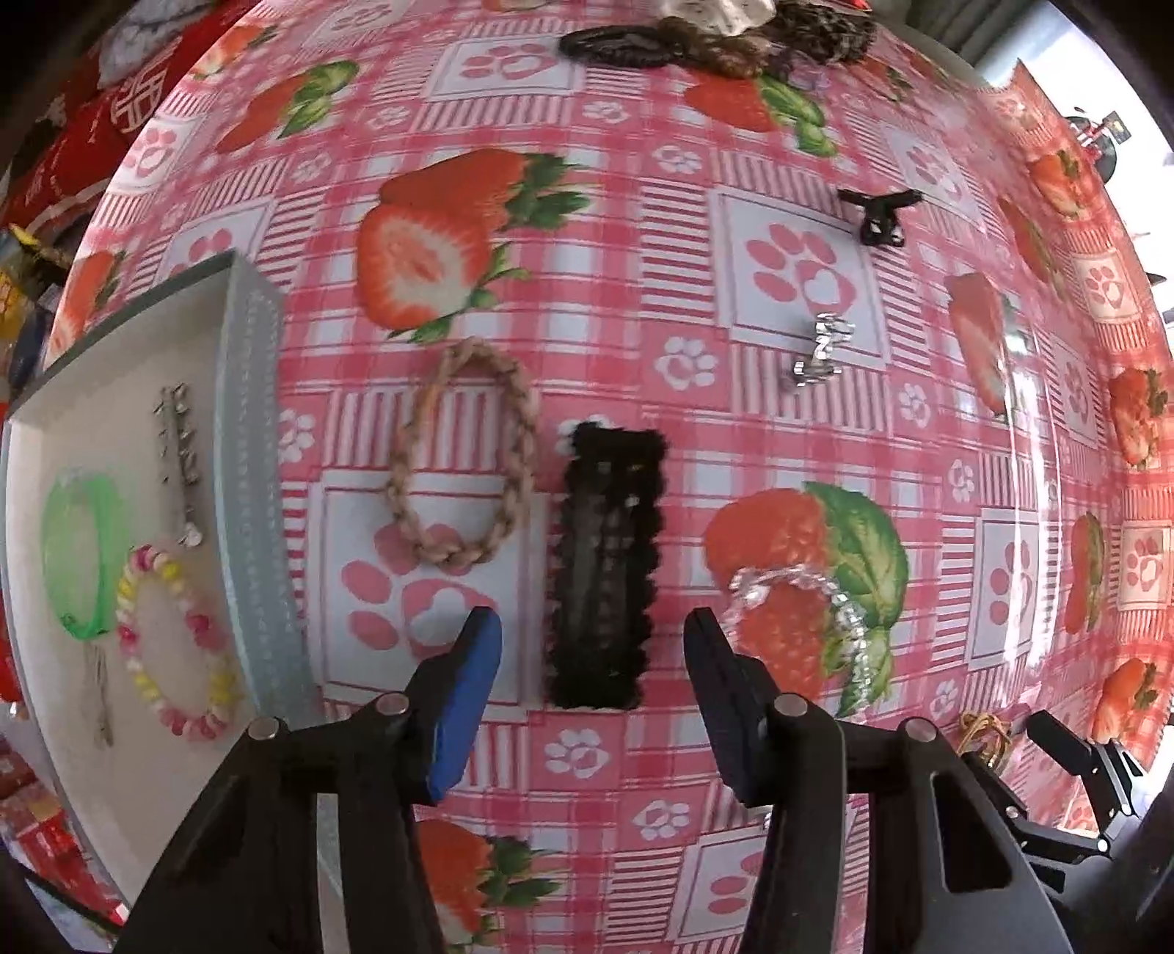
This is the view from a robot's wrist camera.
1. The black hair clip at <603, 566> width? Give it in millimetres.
27 mm
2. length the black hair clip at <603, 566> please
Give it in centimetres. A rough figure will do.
8 cm
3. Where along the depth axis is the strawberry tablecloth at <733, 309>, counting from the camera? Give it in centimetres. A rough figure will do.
14 cm
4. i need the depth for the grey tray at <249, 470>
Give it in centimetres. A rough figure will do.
10 cm
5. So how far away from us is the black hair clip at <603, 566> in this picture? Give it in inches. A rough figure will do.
5 in
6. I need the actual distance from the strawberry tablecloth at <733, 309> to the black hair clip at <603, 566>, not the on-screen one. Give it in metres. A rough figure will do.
0.10 m
